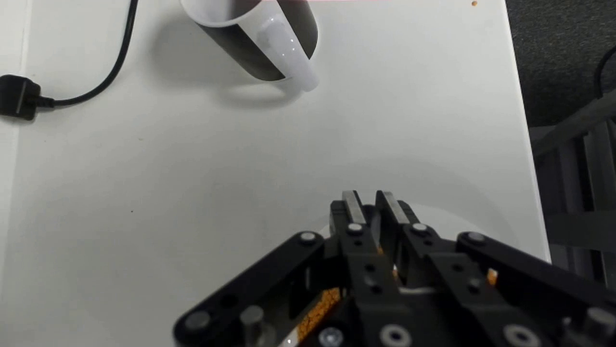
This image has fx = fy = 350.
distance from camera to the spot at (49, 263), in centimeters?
I'd estimate 39.2 centimeters.
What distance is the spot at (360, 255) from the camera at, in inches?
About 4.1 inches from the camera.
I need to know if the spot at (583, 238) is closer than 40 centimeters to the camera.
nope
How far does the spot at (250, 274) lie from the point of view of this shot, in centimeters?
10.0 centimeters.
